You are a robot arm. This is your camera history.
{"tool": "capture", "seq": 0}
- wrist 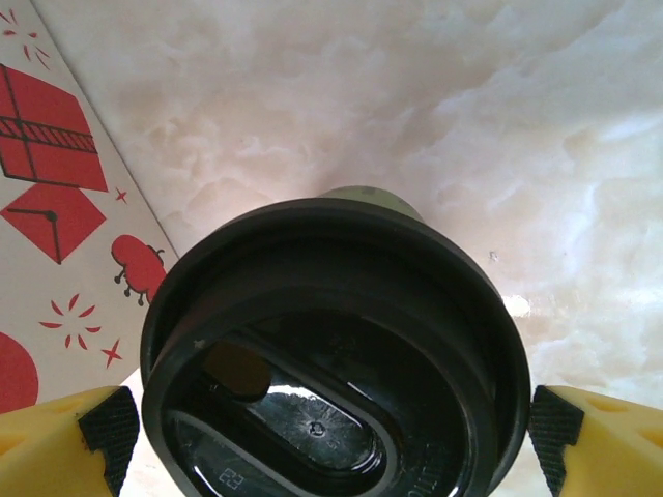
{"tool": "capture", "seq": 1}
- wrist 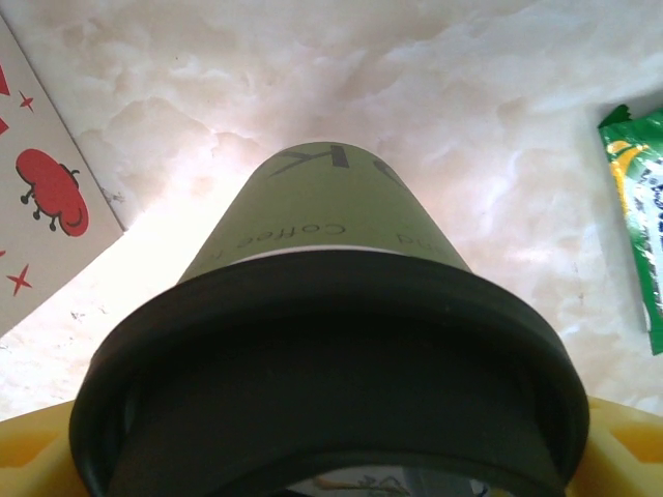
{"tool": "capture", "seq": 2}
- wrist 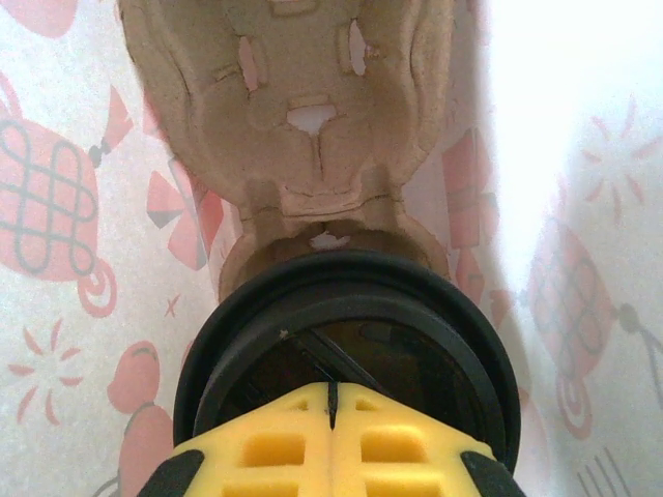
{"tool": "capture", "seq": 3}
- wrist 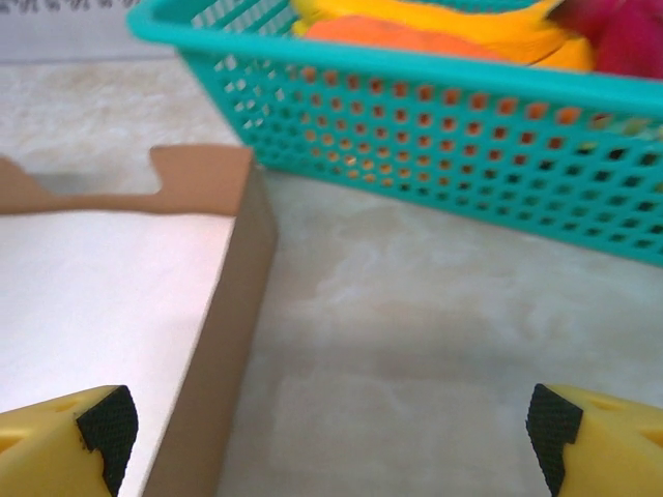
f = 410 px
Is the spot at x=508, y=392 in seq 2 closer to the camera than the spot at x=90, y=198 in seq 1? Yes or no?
Yes
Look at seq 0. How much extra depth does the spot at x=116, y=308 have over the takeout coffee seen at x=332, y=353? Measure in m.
0.075 metres
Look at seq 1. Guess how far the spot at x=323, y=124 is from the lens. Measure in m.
0.179 metres
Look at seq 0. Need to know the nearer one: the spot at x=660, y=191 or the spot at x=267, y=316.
The spot at x=267, y=316
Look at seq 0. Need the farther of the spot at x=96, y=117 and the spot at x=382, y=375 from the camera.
The spot at x=96, y=117
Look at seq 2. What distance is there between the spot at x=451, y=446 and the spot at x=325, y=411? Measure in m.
0.023 metres
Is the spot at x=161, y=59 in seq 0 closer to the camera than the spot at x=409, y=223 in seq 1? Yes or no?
No
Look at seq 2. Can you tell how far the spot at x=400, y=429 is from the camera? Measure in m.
0.070 metres
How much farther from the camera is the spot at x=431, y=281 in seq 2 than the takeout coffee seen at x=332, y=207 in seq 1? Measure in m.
0.029 metres
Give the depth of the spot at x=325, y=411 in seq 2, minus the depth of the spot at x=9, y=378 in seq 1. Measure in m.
-0.169 metres
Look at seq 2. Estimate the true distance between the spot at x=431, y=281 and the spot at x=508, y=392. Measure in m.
0.036 metres
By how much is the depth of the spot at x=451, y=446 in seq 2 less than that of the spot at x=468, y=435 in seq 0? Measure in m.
0.021 metres
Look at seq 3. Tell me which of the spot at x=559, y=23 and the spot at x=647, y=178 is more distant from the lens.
The spot at x=559, y=23
